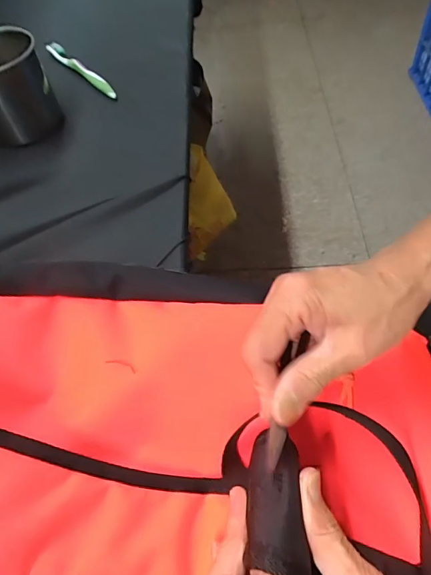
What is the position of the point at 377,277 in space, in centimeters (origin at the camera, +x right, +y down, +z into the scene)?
(9.1, -0.5, 22.7)

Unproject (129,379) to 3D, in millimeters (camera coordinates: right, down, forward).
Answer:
(-62, 66, 289)

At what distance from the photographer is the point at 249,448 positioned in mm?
275

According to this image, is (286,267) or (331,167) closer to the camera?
(286,267)

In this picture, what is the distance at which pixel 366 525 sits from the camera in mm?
258

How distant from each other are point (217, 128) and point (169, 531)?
1653 mm

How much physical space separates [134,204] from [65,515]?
0.927 feet

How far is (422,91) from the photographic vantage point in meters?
1.69

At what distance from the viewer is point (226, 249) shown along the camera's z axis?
4.260ft

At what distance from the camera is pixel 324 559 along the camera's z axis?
20.2 cm

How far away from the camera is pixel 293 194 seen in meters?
1.45

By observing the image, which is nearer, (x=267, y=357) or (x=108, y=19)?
(x=267, y=357)

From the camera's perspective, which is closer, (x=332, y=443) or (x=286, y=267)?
(x=332, y=443)

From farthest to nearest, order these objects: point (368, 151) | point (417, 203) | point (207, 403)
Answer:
1. point (368, 151)
2. point (417, 203)
3. point (207, 403)

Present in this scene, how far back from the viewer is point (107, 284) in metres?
0.33

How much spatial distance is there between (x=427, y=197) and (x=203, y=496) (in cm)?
144.3

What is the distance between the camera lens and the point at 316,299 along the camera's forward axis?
8.71 inches

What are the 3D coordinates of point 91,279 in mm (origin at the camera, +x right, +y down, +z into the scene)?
(-102, -7, 330)

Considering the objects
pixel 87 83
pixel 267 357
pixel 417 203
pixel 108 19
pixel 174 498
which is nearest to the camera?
pixel 267 357

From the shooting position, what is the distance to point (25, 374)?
11.45 inches

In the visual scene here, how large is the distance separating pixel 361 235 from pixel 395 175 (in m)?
0.31

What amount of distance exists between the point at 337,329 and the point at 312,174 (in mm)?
1386

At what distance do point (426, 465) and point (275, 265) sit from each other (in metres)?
1.07
